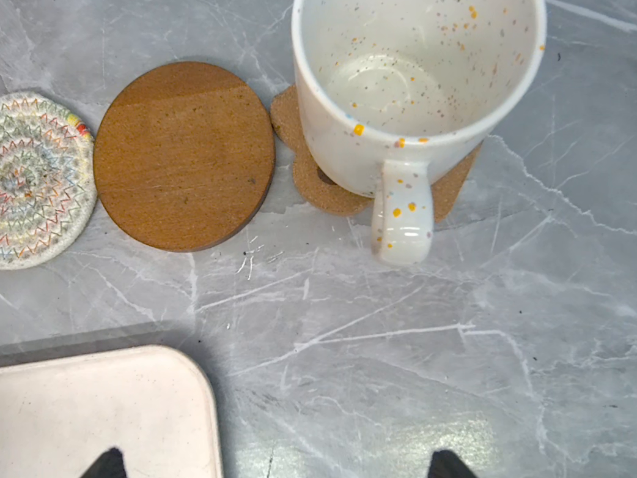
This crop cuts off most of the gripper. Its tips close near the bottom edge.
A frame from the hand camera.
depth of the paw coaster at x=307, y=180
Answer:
around 9.5 inches
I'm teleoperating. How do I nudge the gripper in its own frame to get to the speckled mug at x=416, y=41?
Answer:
2.9 inches right, 3.0 inches up, 7.0 inches forward
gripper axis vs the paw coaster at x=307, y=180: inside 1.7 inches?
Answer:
yes
